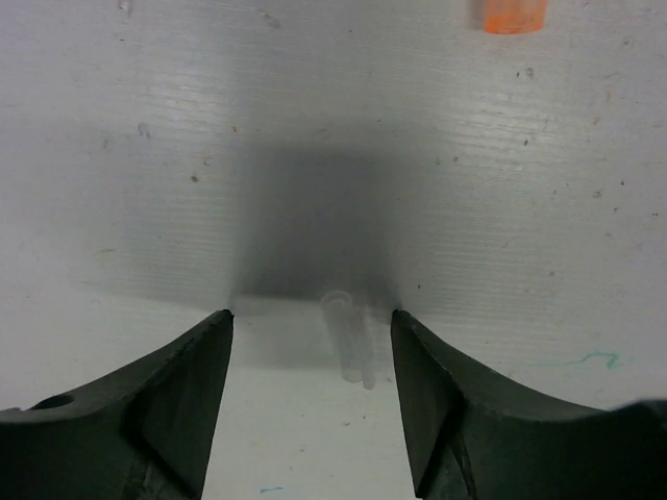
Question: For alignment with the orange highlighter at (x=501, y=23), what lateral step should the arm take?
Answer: 46 mm to the right.

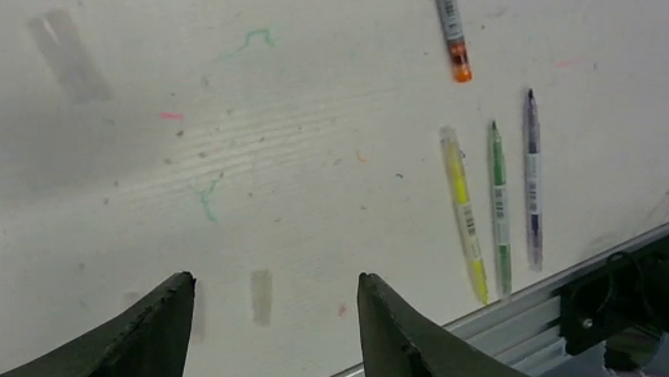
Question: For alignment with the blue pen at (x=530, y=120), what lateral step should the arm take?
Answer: 166 mm to the right.

